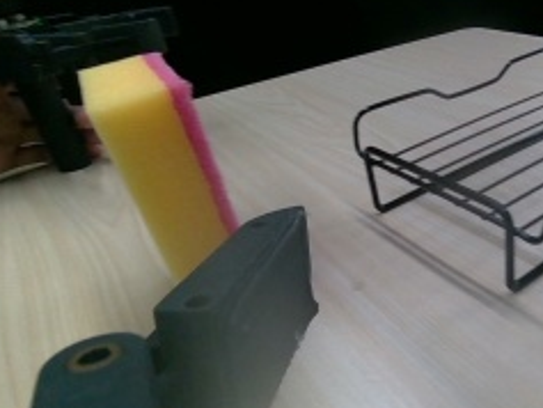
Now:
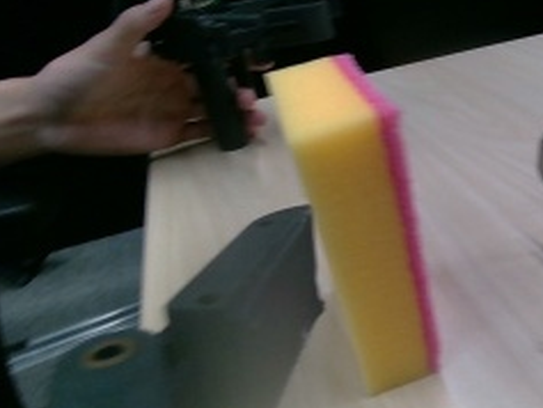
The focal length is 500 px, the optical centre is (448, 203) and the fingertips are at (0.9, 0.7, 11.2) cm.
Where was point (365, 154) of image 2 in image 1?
[161, 120]
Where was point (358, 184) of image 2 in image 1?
[159, 146]
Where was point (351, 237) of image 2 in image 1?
[161, 193]
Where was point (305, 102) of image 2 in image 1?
[108, 86]
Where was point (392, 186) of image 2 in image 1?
[192, 148]
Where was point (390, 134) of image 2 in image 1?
[183, 103]
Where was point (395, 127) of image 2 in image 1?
[186, 97]
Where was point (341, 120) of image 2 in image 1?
[135, 94]
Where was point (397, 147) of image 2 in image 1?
[191, 115]
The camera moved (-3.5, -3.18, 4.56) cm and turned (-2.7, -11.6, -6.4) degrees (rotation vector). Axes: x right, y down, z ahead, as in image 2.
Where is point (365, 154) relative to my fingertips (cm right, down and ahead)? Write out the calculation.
In image 1: (161, 120)
Lens distortion: small
With the camera's turn undone = (161, 120) rotated by (2.7, 11.6, 6.4) degrees = (292, 80)
Shift in y = 80 - 154 = -74 px
Pixels from centre = 80 - 203 = -123 px
Depth = (focal length × move down - pixels from centre × move ahead) / shift = (500 × (-3.18) - (-123) × 4.56) / (-74) = (-1590 - (-560.88)) / (-74) = -1029.12 / (-74) = 13.9 cm
Right of the camera = (x - centre x) × depth / focal length = (365 - 448) × 13.9 / 500 = -2.3 cm
Down from the camera = (y - centre y) × depth / focal length = (154 - 203) × 13.9 / 500 = -1.4 cm
From the fingertips = (right, down, depth) - fingertips = (-2.3, -1.4, 13.9) - (0.9, 0.7, 11.2) = (-3.2, -2.1, 2.7) cm
Between the fingers? no
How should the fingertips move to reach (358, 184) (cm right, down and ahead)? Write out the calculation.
In image 1: (159, 146)
Lens distortion: small
With the camera's turn undone = (159, 146) rotated by (2.7, 11.6, 6.4) degrees = (288, 104)
Shift in y = 104 - 184 = -80 px
Pixels from centre = 104 - 203 = -99 px
Depth = (focal length × move down - pixels from centre × move ahead) / shift = (500 × (-3.18) - (-99) × 4.56) / (-80) = (-1590 - (-451.44)) / (-80) = -1138.56 / (-80) = 14.2 cm
Right of the camera = (x - centre x) × depth / focal length = (358 - 448) × 14.2 / 500 = -2.6 cm
Down from the camera = (y - centre y) × depth / focal length = (184 - 203) × 14.2 / 500 = -0.5 cm
From the fingertips = (right, down, depth) - fingertips = (-2.6, -0.5, 14.2) - (0.9, 0.7, 11.2) = (-3.5, -1.2, 3.0) cm
Between the fingers? no
